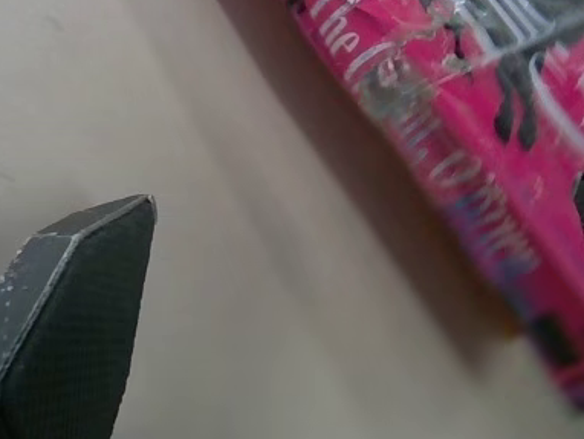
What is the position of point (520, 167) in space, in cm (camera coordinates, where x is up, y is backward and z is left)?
(1.4, -15.8, -6.1)

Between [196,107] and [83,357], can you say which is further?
[196,107]

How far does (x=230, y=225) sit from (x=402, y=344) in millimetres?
59

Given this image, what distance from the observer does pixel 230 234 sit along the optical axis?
138mm

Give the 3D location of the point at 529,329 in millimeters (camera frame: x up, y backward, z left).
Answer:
(-29, -160, -63)

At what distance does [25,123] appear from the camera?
0.12m

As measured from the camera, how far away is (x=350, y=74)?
0.518 feet

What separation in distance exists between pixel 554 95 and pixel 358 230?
0.08 metres

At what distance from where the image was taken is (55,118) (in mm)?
124

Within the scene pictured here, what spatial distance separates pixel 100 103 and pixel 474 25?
10.9 centimetres

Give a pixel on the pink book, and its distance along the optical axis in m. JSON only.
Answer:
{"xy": [477, 86], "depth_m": 0.161}

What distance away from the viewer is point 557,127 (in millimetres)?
177

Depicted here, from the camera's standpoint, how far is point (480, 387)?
17.5cm

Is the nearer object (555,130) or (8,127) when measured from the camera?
(8,127)

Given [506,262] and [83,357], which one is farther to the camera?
[506,262]

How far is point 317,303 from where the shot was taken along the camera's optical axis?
0.15 metres

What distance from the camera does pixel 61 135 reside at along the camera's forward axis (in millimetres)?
123
